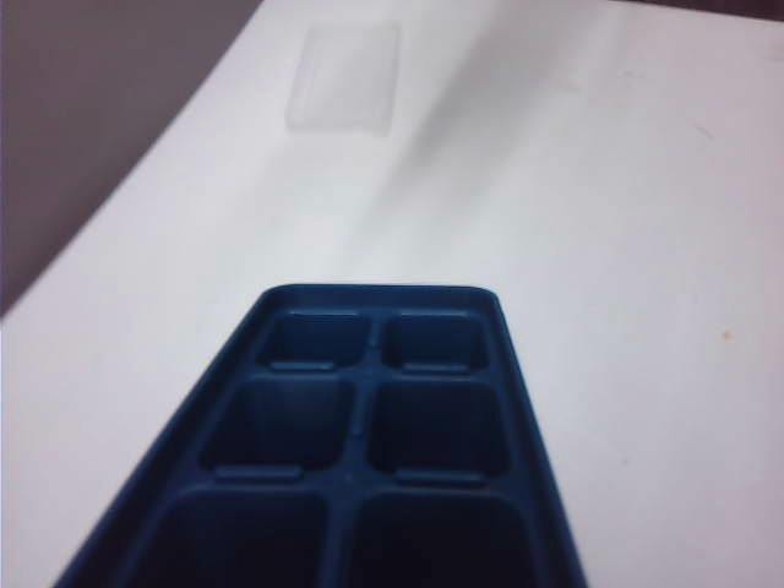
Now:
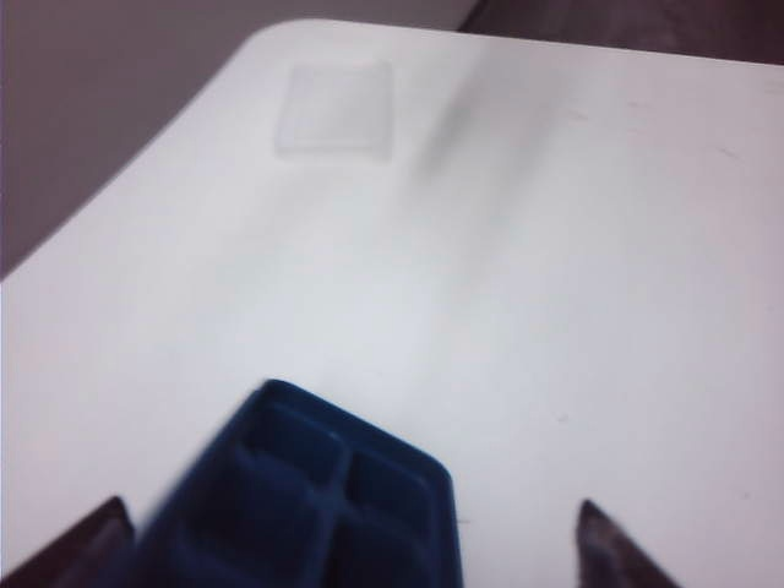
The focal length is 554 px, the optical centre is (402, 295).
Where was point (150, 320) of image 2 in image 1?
[181, 289]
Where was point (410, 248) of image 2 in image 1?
[398, 226]
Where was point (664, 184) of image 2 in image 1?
[638, 162]
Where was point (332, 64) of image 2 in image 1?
[345, 24]
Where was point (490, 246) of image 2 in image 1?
[467, 225]
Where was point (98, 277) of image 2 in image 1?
[140, 249]
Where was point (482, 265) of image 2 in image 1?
[457, 244]
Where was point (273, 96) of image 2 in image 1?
[288, 63]
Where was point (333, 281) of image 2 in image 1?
[329, 256]
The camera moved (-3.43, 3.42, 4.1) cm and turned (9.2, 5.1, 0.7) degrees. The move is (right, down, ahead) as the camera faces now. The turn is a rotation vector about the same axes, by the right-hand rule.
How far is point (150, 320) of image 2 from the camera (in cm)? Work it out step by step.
Match in image 1: (181, 289)
Lens distortion: small
Corrected for the turn = (181, 289) rotated by (-9.2, -5.1, -0.7) degrees = (119, 383)
Shift in y = 383 - 320 = 63 px
Pixels from centre = 383 - 295 = 88 px
Depth = (focal length * move down - pixels from centre * move ahead) / shift = (554 * 3.42 - 88 * 4.1) / 63 = (1894.68 - 360.8) / 63 = 1533.88 / 63 = 24.3 cm
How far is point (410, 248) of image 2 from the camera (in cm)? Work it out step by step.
Match in image 1: (398, 226)
Lens distortion: small
Corrected for the turn = (398, 226) rotated by (-9.2, -5.1, -0.7) degrees = (348, 316)
Shift in y = 316 - 248 = 68 px
Pixels from centre = 316 - 295 = 21 px
Depth = (focal length * move down - pixels from centre * move ahead) / shift = (554 * 3.42 - 21 * 4.1) / 68 = (1894.68 - 86.1) / 68 = 1808.58 / 68 = 26.6 cm
